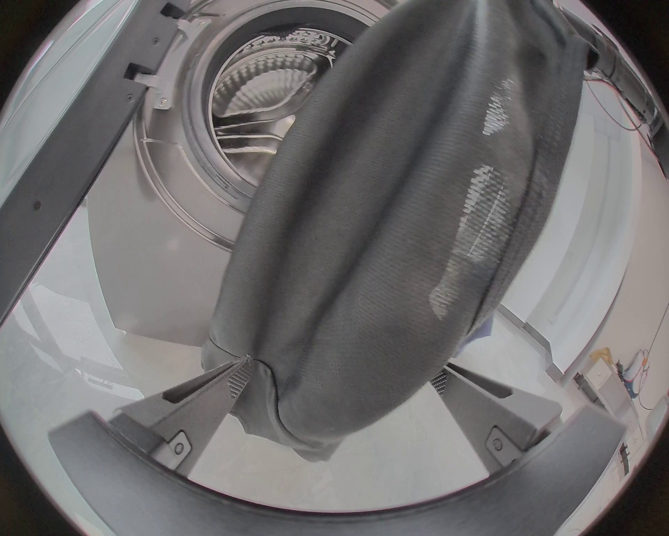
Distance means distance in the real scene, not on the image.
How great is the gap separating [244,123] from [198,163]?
314 millimetres

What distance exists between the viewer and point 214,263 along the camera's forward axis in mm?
229

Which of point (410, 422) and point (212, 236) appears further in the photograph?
point (410, 422)

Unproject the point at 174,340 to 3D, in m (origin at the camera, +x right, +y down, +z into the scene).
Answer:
(-0.312, 0.143, 0.266)

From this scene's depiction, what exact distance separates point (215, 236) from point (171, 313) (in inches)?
6.72

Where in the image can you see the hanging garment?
(376,231)

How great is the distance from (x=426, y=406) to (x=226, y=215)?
0.604m

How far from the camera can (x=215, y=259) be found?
227 millimetres

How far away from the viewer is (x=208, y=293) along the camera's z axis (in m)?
0.247

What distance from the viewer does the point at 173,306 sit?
9.23 inches

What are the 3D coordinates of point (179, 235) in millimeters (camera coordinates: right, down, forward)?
(-206, -42, 193)

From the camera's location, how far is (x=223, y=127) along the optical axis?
344 mm

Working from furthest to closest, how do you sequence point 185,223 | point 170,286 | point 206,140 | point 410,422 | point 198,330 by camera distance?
point 410,422 → point 198,330 → point 170,286 → point 185,223 → point 206,140

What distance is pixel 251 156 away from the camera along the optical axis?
40.6cm

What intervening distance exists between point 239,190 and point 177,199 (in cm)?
8.5

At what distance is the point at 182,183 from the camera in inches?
6.71

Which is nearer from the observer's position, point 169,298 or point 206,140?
point 206,140

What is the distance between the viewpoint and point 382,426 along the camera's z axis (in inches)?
11.84
